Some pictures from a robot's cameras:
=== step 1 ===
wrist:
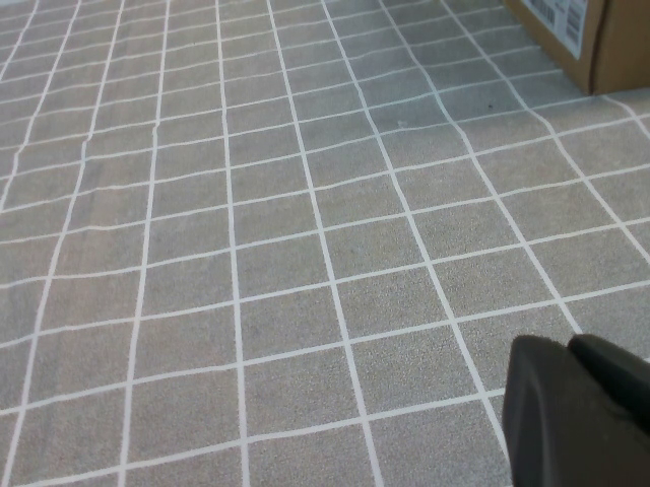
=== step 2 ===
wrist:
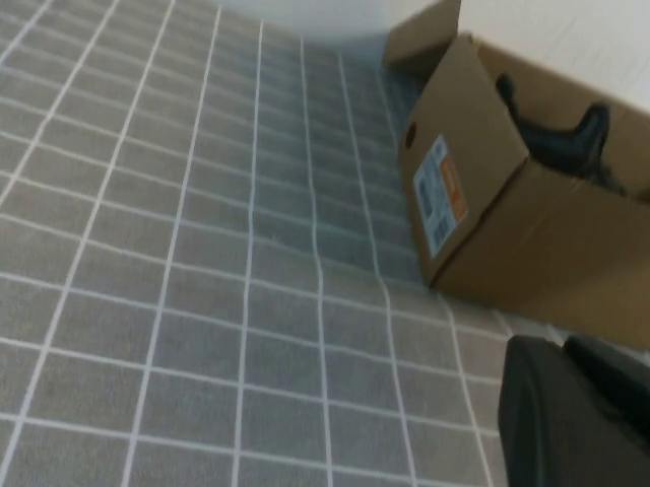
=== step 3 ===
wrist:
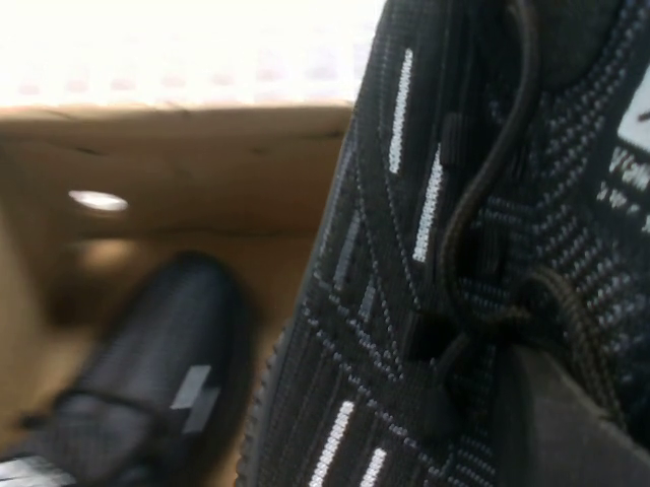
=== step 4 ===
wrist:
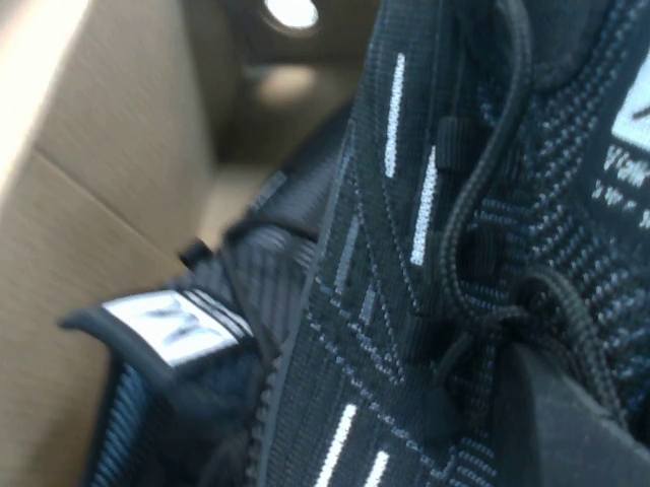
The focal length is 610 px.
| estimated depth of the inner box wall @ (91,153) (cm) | 22.3 |
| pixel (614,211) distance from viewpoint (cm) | 9.8 |
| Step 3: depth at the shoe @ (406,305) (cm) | 12.5 |
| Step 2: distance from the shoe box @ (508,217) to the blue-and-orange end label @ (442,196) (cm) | 6.6 |
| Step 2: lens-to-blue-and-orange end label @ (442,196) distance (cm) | 45.3 |
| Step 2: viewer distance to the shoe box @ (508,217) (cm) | 39.8 |
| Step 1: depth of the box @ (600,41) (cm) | 36.5 |
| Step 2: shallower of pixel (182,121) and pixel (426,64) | pixel (182,121) |
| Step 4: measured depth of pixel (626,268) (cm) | 9.4 |
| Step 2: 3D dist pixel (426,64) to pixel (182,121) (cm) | 34.2 |
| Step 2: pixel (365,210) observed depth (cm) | 49.0 |
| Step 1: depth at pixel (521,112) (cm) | 38.7 |
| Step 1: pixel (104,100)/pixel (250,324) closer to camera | pixel (250,324) |
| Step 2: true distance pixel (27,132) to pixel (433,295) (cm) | 29.3 |
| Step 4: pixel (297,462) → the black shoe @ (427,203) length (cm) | 6.2 |
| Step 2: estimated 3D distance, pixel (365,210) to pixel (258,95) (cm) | 16.1 |
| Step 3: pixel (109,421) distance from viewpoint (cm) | 30.2 |
